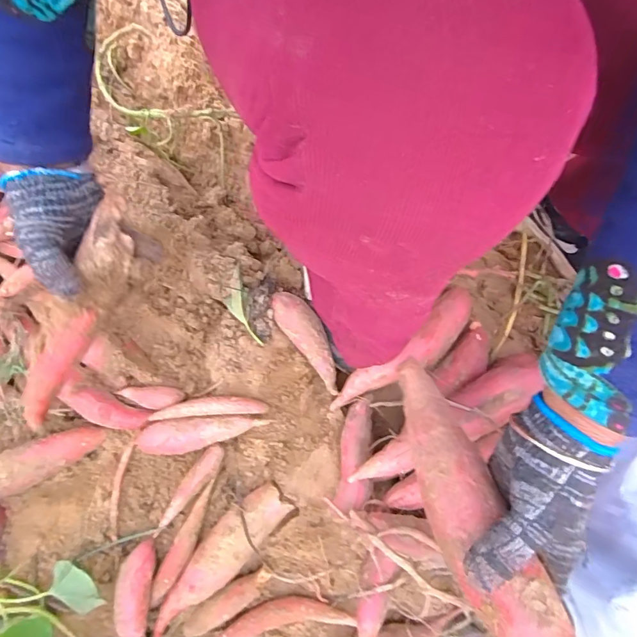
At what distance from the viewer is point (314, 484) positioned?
1.713ft

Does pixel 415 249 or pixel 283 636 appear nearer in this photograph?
pixel 415 249

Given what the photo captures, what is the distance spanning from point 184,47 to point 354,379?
517 mm

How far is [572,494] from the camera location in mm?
285

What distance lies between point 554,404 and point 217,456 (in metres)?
0.362

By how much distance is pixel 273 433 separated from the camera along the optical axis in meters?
0.518

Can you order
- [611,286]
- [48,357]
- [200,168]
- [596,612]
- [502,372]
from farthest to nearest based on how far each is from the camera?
[200,168]
[502,372]
[48,357]
[596,612]
[611,286]

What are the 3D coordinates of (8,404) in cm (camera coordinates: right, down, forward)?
(-34.7, 9.5, 49.5)

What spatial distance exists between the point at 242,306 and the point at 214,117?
0.257m

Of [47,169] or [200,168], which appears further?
[200,168]

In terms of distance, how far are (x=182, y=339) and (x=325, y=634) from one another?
1.264 feet

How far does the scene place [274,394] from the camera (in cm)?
52.9

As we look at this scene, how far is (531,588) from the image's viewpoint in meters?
0.286

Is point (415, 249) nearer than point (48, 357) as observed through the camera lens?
Yes

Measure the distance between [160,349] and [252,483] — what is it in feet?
0.654

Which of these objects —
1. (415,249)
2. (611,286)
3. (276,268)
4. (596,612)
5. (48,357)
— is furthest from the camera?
(276,268)

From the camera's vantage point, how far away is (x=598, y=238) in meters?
0.278

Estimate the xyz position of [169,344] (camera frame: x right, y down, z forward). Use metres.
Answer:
(-0.186, 0.031, 0.548)

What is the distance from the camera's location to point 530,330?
0.611 metres

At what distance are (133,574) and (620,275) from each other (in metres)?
0.539

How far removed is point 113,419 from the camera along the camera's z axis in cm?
51.6

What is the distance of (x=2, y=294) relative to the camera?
19.20 inches

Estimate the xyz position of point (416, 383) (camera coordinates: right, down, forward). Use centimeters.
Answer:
(9.5, 6.3, 42.8)
